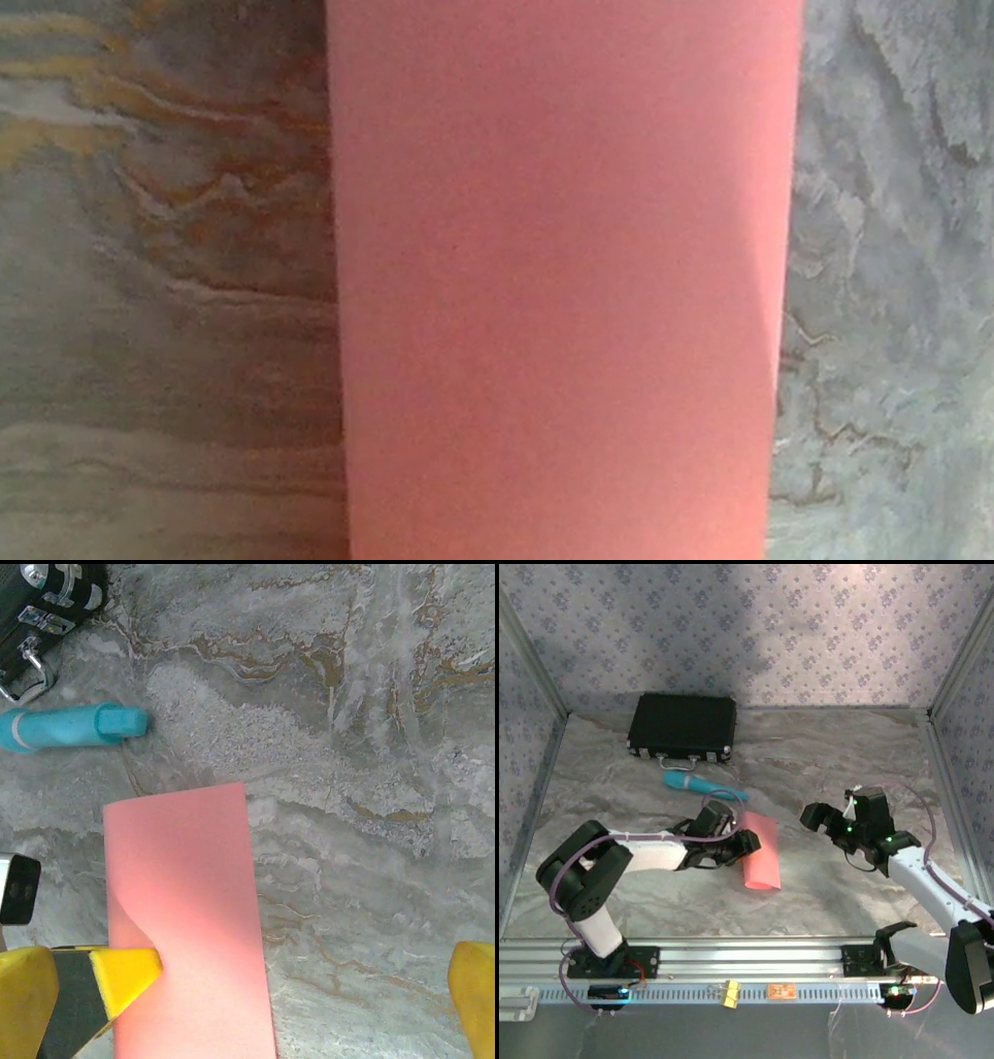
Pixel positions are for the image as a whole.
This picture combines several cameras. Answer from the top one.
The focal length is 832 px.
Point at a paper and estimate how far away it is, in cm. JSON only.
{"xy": [567, 226], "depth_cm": 5.7}
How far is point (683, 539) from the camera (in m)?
0.06
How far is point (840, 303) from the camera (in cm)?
17.4
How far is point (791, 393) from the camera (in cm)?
16.7
